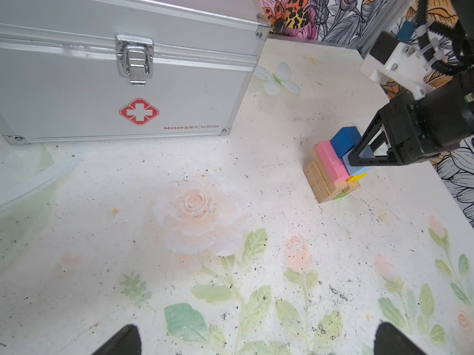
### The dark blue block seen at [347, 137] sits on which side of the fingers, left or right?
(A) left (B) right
B

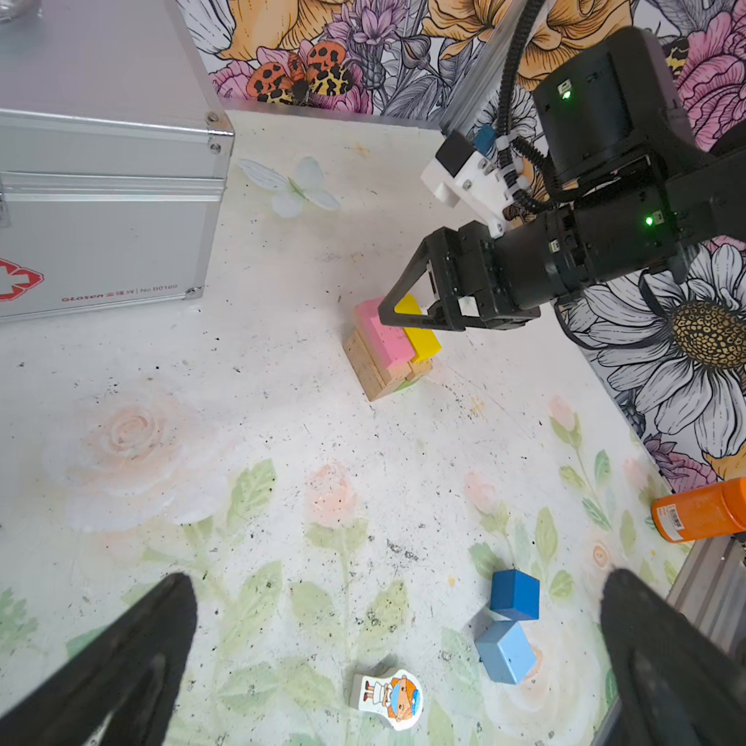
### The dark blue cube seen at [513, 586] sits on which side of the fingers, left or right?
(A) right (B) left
A

